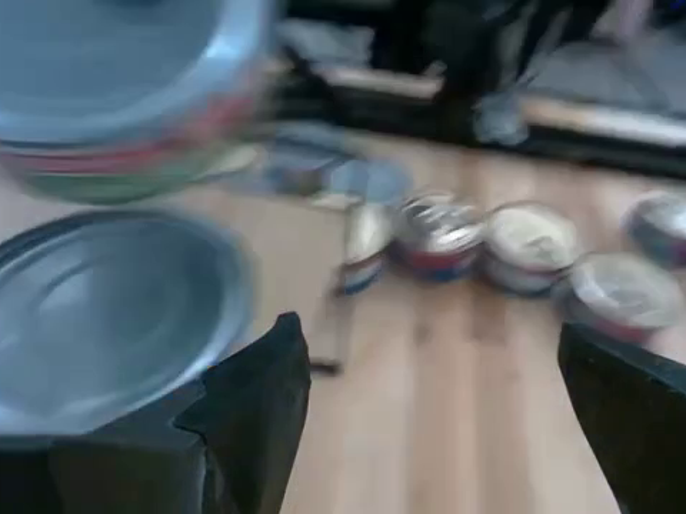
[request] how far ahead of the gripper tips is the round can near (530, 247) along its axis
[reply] 28.3 centimeters
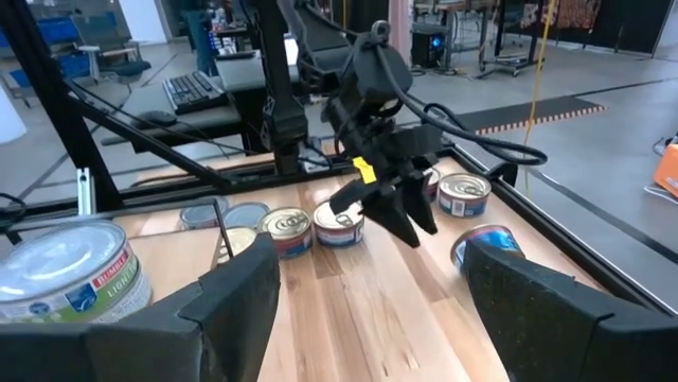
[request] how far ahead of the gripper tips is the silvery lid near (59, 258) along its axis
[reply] 11.3 centimeters
